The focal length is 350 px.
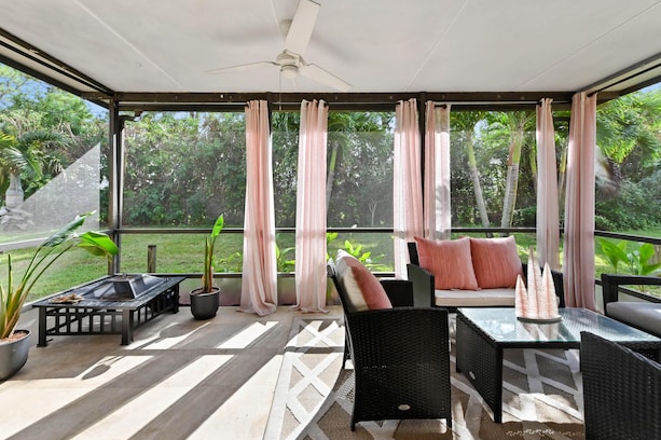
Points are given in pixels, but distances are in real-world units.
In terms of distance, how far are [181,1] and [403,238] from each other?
3027 mm

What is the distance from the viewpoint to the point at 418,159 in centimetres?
410

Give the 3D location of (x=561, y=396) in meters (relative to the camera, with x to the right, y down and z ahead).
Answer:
(1.40, 1.07, 2.16)

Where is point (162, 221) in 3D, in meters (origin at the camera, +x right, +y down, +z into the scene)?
(-2.10, 0.02, 4.42)

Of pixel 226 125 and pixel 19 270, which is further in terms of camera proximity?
pixel 226 125

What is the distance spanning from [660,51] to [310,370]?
3993 millimetres

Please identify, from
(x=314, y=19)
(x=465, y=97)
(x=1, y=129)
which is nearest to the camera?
(x=314, y=19)

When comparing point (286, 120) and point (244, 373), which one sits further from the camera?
point (286, 120)

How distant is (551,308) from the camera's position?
7.64ft

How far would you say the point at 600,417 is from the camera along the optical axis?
3.77 feet

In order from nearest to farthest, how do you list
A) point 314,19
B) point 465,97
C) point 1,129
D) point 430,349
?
point 430,349, point 314,19, point 1,129, point 465,97

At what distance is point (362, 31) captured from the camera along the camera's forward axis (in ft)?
8.91

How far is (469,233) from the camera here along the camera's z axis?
14.5 ft

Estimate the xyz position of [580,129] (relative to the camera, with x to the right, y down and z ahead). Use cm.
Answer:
(281, -101, 400)

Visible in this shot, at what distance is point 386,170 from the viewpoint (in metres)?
4.43

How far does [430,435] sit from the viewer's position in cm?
179

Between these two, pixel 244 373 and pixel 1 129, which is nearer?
pixel 244 373

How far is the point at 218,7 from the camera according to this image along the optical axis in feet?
7.84

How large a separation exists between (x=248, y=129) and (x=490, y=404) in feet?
11.4

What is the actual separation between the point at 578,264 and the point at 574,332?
235cm

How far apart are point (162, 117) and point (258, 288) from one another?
2465mm

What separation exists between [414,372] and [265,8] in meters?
2.45

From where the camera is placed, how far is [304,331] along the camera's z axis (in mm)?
3339
